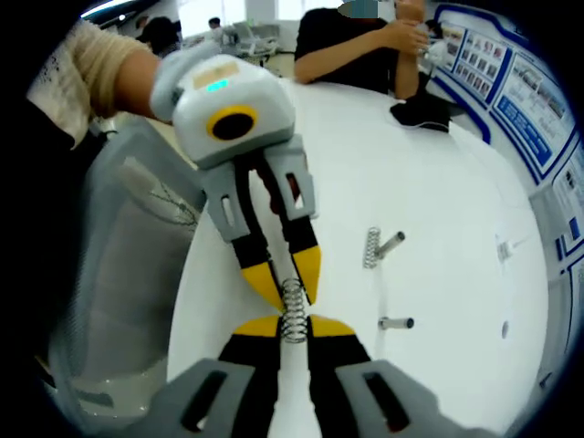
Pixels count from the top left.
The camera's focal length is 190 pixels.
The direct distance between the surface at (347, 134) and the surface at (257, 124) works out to 30 centimetres.
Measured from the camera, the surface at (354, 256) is 23 centimetres away.
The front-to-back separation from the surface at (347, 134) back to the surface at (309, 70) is 6 centimetres.
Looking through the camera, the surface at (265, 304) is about 20 centimetres away.
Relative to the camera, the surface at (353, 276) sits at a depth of 22 centimetres.
